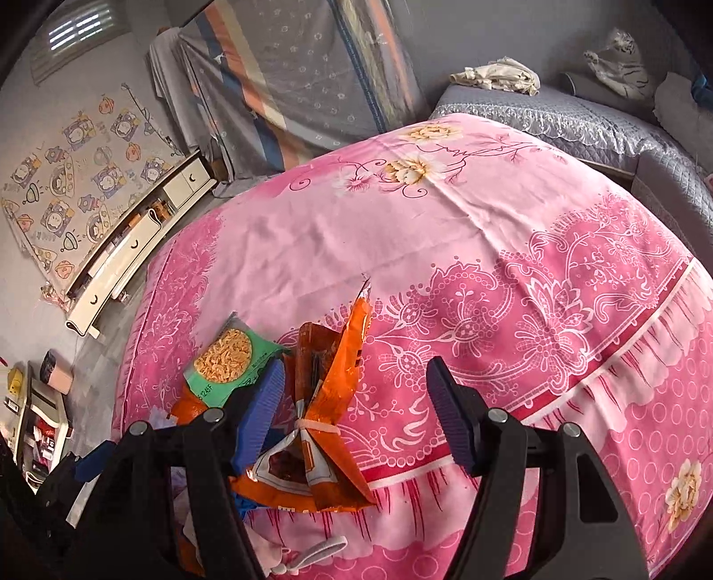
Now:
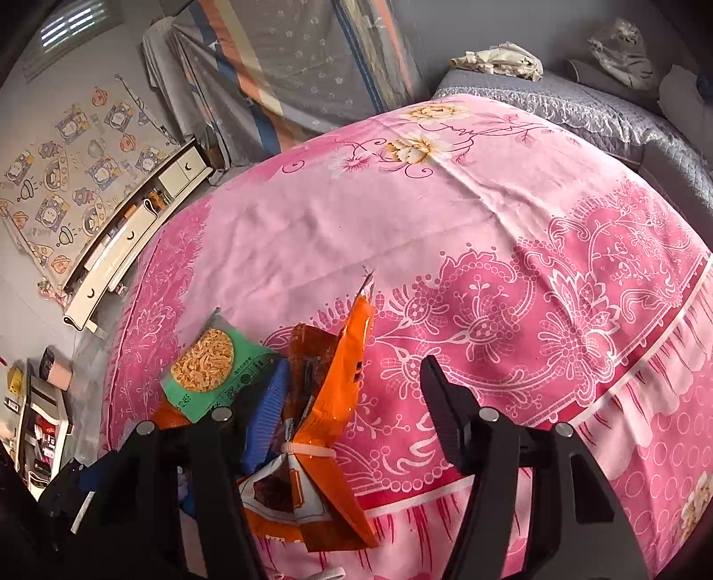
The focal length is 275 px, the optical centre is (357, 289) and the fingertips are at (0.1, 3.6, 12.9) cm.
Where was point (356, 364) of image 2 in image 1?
[357, 352]
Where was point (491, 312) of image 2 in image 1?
[474, 315]
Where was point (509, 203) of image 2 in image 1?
[494, 220]
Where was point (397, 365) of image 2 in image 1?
[393, 359]
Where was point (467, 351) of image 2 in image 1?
[453, 348]
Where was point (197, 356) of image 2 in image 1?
[218, 352]
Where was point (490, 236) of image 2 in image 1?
[475, 250]
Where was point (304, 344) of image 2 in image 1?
[312, 339]
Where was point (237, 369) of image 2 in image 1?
[254, 363]
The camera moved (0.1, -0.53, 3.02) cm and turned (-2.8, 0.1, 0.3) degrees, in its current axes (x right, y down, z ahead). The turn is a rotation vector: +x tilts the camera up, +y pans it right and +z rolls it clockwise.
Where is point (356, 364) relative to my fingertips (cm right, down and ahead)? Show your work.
Match in image 1: (357, 352)
Lens distortion: small
Corrected for the turn = (357, 352) rotated by (2.8, -0.1, -0.3) degrees = (357, 338)
Disparity in y = 338 - 364 = -26 px
Pixels from centre = 338 - 289 = 49 px
Depth = (focal length × move down - pixels from centre × move ahead) / disparity = (275 × (-0.53) - 49 × 3.02) / (-26) = (-145.75 - 147.98) / (-26) = -293.73 / (-26) = 11.3 cm
Right of the camera = (x - centre x) × depth / focal length = (356 - 357) × 11.3 / 275 = 0.0 cm
Down from the camera = (y - centre y) × depth / focal length = (364 - 289) × 11.3 / 275 = 3.1 cm
From the fingertips = (right, down, depth) - fingertips = (0.0, 3.1, 11.3) - (0.1, 3.6, 12.9) = (-0.1, -0.5, -1.6) cm
Between the fingers? yes
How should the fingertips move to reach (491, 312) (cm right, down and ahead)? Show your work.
Match in image 1: (474, 315)
Lens distortion: too large to triangulate
Depth ≈ 15.3 cm
Right of the camera ≈ 8.2 cm
Down from the camera ≈ 1.4 cm
From the fingertips = (right, down, depth) - fingertips = (8.2, 1.4, 15.3) - (0.1, 3.6, 12.9) = (8.1, -2.2, 2.4) cm
Between the fingers? no
